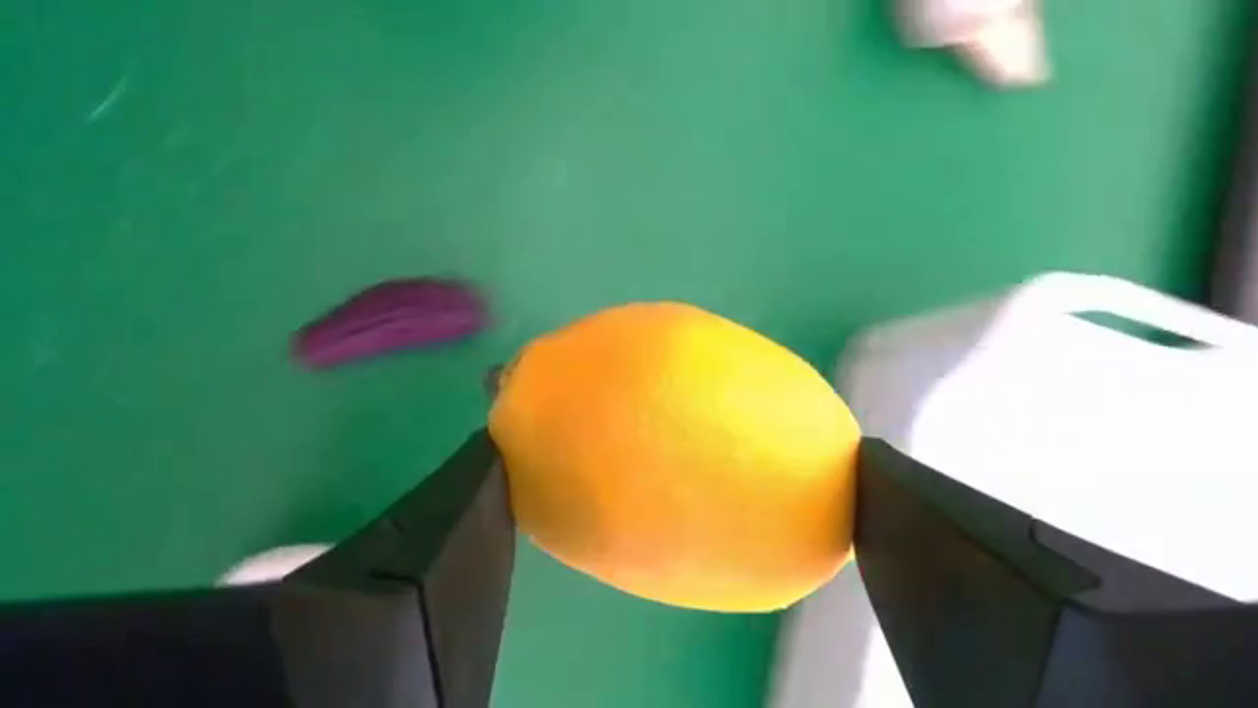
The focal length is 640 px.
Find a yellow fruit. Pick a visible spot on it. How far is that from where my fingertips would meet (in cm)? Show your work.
Where the fingertips would meet: pixel (694, 465), depth ≈ 10.9 cm
Yellow fruit: pixel (675, 431), depth ≈ 9.2 cm
Ahead = object depth - fingertip depth = 9.2 - 10.9 = -1.7 cm
Right of the fingertips ≈ -0.4 cm
Down from the fingertips ≈ -0.8 cm
Straight-line distance = sqrt(ahead^2 + right^2 + down^2) = sqrt((-1.7)^2 + (-0.4)^2 + (-0.8)^2) = 1.9 cm
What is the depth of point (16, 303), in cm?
17.4
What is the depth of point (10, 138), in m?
0.175
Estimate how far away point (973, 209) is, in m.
0.268
